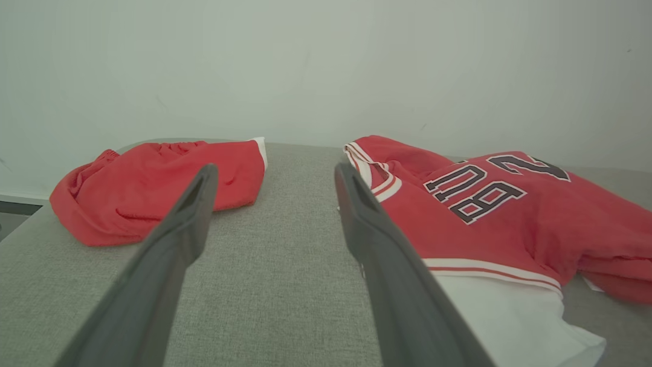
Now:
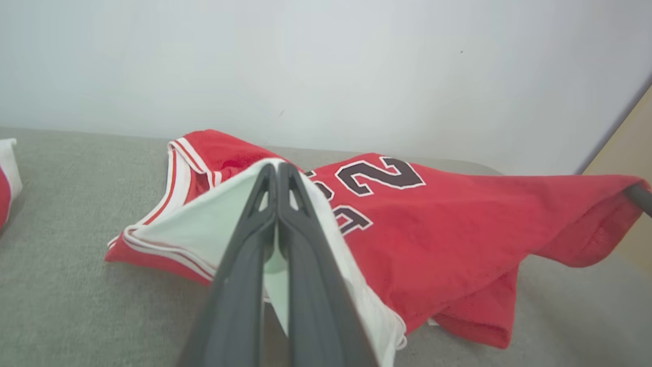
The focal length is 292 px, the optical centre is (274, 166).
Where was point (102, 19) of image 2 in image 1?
[284, 62]
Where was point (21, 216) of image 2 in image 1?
[264, 184]
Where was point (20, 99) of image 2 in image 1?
[226, 123]
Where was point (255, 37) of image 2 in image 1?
[401, 61]
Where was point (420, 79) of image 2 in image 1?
[582, 83]
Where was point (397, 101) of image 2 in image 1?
[556, 108]
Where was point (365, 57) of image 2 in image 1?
[514, 66]
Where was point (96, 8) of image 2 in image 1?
[280, 55]
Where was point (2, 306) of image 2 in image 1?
[271, 227]
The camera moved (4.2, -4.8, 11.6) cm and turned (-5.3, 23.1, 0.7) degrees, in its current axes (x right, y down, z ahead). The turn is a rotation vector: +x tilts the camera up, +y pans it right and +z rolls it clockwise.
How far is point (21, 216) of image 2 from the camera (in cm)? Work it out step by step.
Match in image 1: (264, 184)
Lens distortion: too large to triangulate
Depth ~ 22.0 cm
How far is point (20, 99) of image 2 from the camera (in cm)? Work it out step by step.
Match in image 1: (226, 123)
Lens distortion: too large to triangulate
Depth ~ 44.8 cm
